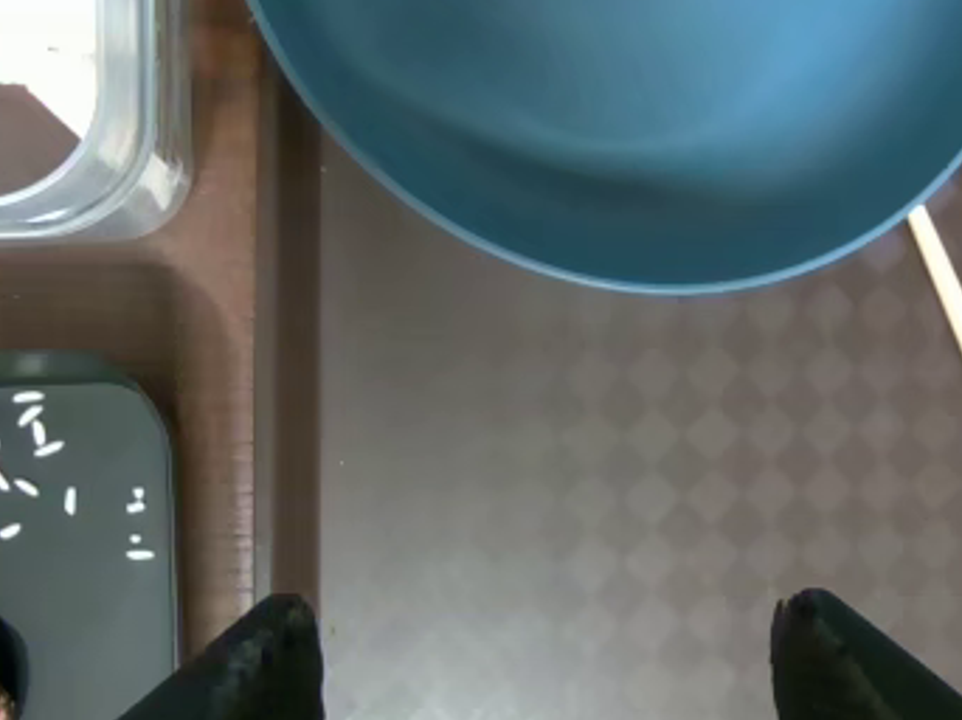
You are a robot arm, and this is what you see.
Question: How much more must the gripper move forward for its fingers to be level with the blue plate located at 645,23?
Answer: I'd say 19.8 cm.

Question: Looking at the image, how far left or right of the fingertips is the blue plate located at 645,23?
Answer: 2.7 cm right, more or less.

